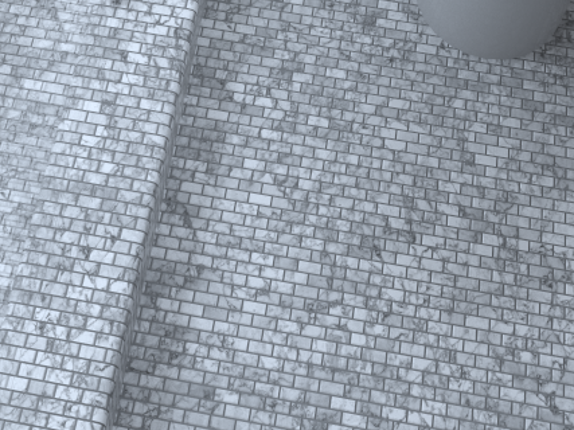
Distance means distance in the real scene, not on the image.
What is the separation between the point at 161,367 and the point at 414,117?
52 centimetres

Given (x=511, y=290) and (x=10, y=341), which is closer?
(x=511, y=290)

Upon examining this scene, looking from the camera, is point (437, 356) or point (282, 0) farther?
point (282, 0)

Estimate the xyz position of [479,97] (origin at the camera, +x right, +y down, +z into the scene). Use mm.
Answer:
(276, -171, 1748)

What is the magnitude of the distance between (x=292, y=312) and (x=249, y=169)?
216 millimetres

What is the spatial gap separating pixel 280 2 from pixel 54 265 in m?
0.59

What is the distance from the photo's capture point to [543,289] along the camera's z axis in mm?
1614

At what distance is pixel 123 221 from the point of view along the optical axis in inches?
58.2

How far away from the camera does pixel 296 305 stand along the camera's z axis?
1.57m

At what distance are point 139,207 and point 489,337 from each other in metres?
0.48

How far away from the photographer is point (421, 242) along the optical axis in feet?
5.34

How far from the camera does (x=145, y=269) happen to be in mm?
1539

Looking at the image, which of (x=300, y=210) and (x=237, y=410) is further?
(x=300, y=210)

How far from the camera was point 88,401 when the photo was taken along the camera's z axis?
1367 mm

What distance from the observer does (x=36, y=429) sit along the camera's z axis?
4.42 ft

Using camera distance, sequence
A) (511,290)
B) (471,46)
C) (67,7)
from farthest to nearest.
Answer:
(67,7)
(471,46)
(511,290)

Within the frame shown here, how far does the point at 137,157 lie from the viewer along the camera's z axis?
152cm

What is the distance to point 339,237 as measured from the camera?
1.62m

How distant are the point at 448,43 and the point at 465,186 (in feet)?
0.79

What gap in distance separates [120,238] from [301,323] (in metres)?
0.26

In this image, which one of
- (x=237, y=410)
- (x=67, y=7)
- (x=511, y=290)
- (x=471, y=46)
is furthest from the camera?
(x=67, y=7)

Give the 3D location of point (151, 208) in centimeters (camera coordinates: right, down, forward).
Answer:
(-17, -1, 150)

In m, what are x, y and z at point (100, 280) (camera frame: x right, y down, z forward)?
(-0.23, 0.08, 1.44)
